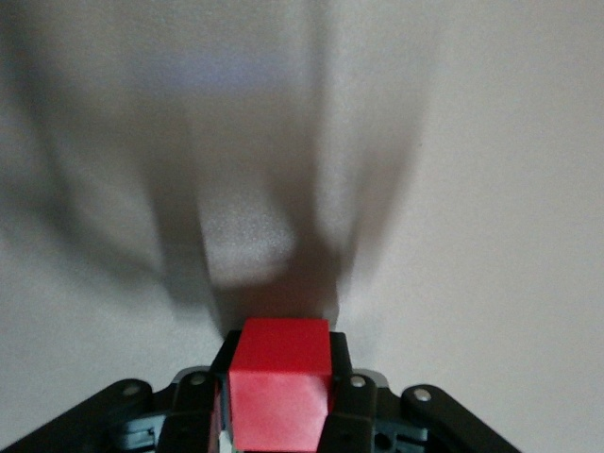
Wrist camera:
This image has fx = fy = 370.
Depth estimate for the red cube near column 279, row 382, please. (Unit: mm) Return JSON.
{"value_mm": 114}
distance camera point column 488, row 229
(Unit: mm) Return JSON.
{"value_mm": 142}
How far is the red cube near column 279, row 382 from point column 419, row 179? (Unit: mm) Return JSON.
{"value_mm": 82}
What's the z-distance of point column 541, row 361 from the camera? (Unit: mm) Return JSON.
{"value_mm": 190}
